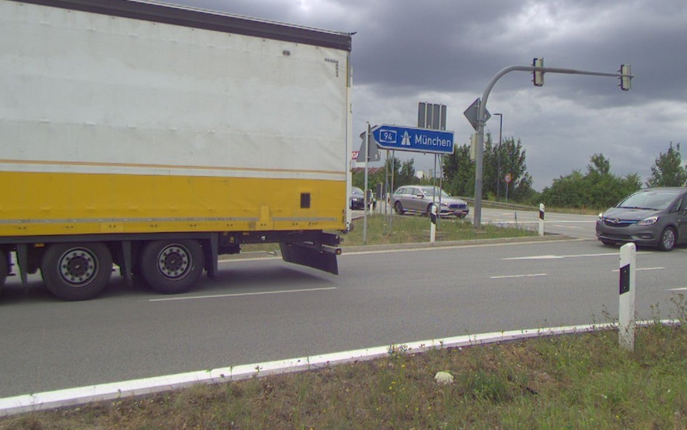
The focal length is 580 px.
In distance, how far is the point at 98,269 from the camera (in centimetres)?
784

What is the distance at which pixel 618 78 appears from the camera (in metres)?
24.8

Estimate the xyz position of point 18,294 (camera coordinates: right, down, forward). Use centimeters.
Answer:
(-424, 99, 747)

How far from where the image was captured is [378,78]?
10.0 m

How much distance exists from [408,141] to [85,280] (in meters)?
12.6

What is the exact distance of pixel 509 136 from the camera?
51.0m

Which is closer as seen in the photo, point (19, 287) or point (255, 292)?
point (19, 287)

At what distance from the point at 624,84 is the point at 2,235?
24415 millimetres

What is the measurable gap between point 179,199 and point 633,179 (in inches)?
1754

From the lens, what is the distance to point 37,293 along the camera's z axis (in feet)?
24.5

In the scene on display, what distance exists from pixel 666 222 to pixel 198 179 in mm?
12862

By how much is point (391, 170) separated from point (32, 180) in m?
60.8

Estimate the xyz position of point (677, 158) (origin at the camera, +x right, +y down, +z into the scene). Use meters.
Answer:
(24.89, -4.07, 44.17)

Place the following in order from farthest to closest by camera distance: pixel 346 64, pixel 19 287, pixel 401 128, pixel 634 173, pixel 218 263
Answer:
pixel 634 173 → pixel 401 128 → pixel 346 64 → pixel 218 263 → pixel 19 287

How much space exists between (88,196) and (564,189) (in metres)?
43.1

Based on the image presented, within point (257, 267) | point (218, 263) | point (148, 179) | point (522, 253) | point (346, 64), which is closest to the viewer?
point (148, 179)

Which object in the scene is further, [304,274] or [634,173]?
[634,173]

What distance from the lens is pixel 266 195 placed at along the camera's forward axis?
906 centimetres

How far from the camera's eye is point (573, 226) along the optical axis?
70.0 ft

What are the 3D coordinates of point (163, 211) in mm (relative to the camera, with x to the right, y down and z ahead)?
(-2592, -58, 8249)

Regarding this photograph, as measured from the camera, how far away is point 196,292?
821 cm

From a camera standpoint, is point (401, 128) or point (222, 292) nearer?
point (222, 292)

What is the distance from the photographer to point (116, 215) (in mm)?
7950
